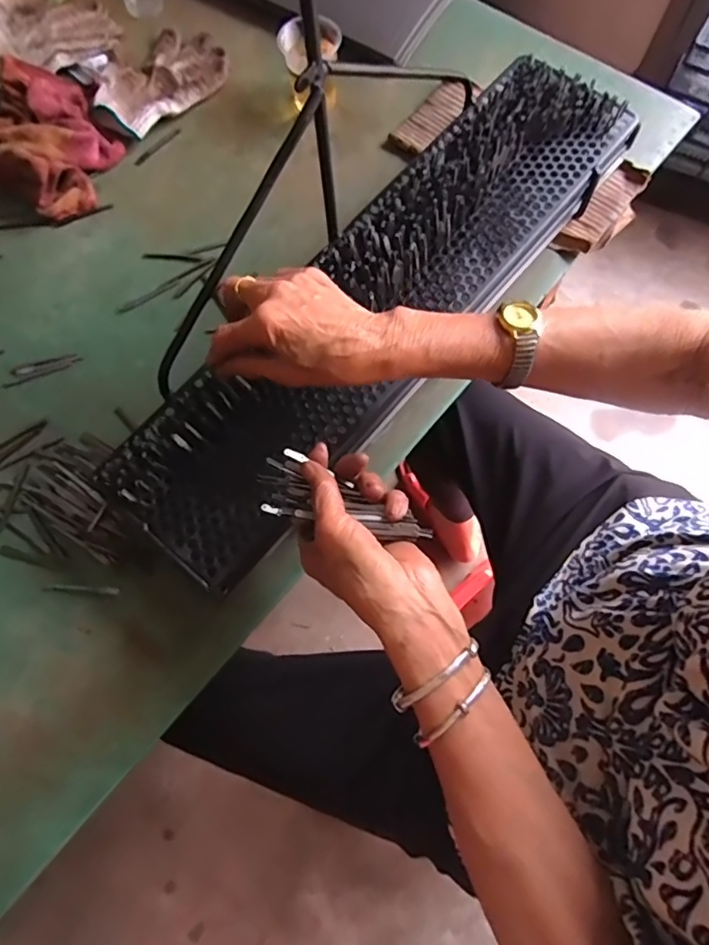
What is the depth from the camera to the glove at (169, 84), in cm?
64.1
